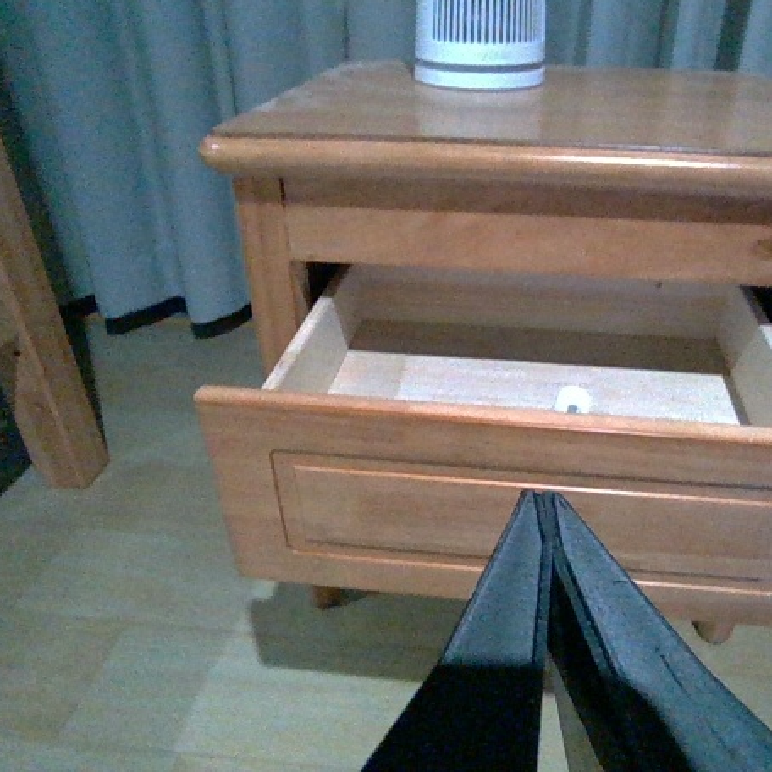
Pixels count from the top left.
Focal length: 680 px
Please find the distance between the drawer at [374, 501] and the gripper's fingertips. (Unit: inches) Roughly is fine. Write numbers in words.
Twelve inches.

